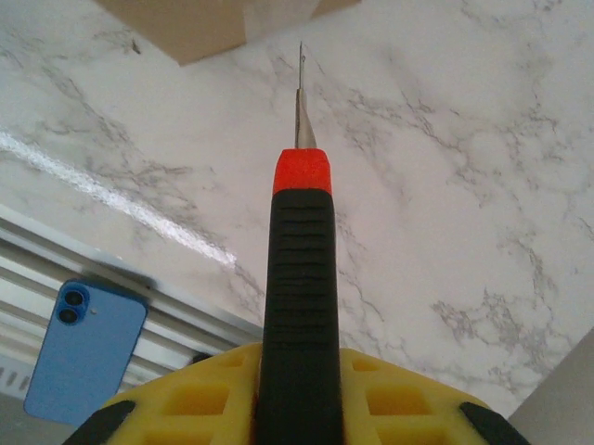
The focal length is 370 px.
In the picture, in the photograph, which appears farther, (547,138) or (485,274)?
(485,274)

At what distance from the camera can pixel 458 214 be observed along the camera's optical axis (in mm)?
328

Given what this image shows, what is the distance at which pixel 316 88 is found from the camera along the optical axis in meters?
0.278

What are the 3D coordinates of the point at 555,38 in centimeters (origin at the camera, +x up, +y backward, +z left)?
(14.9, -28.8, -20.6)

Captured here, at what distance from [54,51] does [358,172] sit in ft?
0.779

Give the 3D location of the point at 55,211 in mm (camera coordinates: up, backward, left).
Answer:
(11, -284, 189)

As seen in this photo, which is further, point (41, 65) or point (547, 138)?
point (547, 138)

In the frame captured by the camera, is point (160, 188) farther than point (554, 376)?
No

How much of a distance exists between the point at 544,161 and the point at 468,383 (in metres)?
0.244

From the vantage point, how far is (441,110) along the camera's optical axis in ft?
0.969

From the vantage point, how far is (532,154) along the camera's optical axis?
31.8cm

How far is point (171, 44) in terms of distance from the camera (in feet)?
0.839

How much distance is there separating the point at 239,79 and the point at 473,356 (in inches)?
14.07

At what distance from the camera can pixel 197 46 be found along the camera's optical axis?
258 millimetres

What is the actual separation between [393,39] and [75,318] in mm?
336

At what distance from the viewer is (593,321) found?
15.37 inches

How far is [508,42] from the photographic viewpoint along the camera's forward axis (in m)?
0.284

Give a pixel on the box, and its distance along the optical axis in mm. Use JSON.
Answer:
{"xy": [210, 22], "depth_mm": 254}
